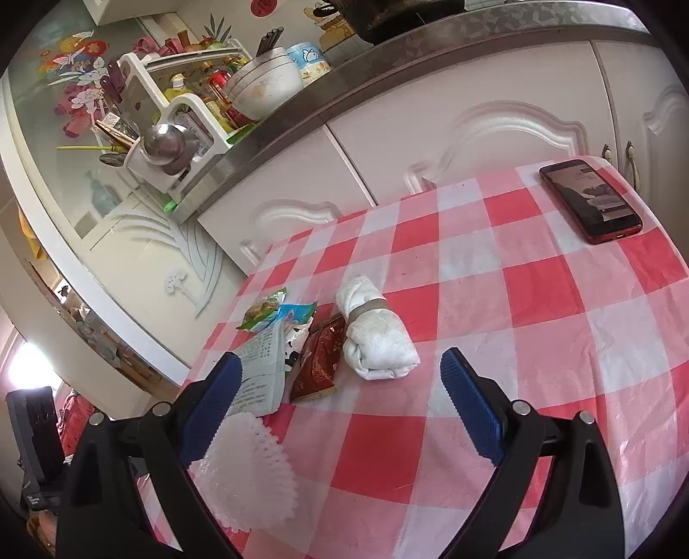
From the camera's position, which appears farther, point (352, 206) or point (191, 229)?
point (191, 229)

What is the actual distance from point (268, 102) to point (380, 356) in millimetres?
393

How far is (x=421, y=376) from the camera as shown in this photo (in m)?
0.164

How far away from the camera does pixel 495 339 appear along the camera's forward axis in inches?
5.88

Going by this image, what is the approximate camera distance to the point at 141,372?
1879 millimetres

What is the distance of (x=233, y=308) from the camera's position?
42.1 cm

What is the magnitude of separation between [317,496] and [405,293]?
0.593 ft

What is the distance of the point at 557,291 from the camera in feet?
0.453

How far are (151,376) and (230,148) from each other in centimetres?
257.0

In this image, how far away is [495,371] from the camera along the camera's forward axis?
135mm

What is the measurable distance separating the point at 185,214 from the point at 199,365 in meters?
0.361

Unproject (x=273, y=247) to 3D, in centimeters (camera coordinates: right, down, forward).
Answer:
(-13.5, -6.6, 51.5)

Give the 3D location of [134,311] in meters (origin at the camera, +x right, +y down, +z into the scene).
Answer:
(-0.483, 0.073, 0.473)

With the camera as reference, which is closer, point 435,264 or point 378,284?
point 435,264

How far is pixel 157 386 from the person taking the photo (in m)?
1.831

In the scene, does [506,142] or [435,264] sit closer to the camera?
[435,264]

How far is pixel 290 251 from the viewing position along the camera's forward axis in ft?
1.470
